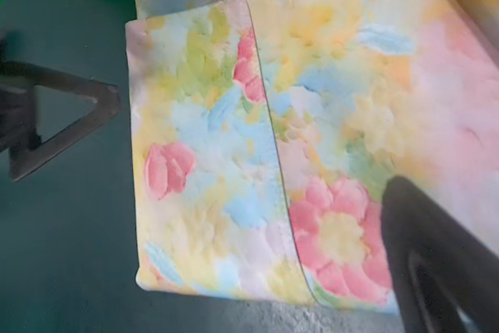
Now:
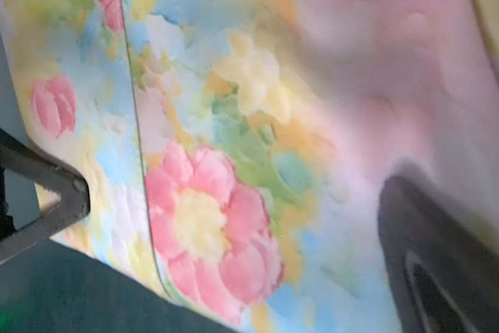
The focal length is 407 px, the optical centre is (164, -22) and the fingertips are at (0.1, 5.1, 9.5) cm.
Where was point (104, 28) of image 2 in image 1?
[244, 100]
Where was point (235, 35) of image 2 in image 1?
[359, 97]
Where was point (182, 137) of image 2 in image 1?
[323, 173]
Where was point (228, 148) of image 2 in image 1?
[360, 176]
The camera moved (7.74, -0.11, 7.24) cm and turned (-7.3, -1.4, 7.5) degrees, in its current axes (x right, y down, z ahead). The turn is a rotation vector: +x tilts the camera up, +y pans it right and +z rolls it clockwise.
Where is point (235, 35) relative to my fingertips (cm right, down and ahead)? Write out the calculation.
In image 1: (359, 97)
Lens distortion: small
With the camera's turn undone = (359, 97) rotated by (7.3, 1.4, -7.5) degrees = (377, 17)
Shift in x = 377 - 235 = 142 px
Pixels from centre = 377 - 164 = 213 px
Depth = (focal length · move right - pixels from centre · move ahead) / shift = (407 · 7.74 - 213 · 7.24) / 142 = (3150.18 - 1542.12) / 142 = 1608.06 / 142 = 11.3 cm
Right of the camera = (x - centre x) · depth / focal length = (235 - 164) · 11.3 / 407 = 2.0 cm
Down from the camera = (y - centre y) · depth / focal length = (35 - (-22)) · 11.3 / 407 = 1.6 cm
Offset = (right, down, depth) - fingertips = (2.0, 1.6, 11.3) - (0.1, 5.1, 9.5) = (1.9, -3.5, 1.8) cm
Would the fingertips close on that exact spot? no
